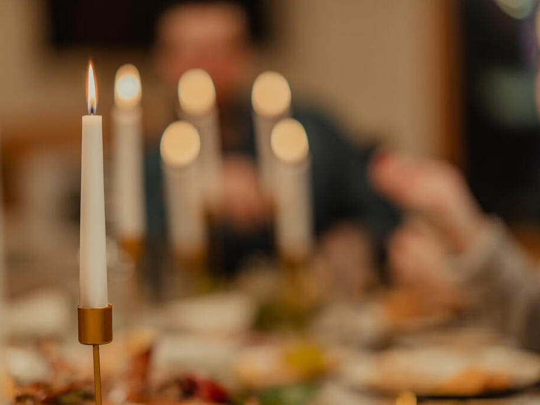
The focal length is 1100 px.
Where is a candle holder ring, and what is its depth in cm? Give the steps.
Location: (94, 325)
Edge pixels: (93, 344), (95, 308)
Size in pixels = √((95 − 93)² + (344 − 308)²) = 36 px
Physical size ≈ 2.9 cm
Distance from the camera = focal length × physical size / size in pixels = 1100 × 2.9 / 36 = 88.6 cm
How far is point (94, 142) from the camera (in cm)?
85.6
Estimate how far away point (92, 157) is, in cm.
85.4
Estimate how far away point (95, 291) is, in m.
0.865
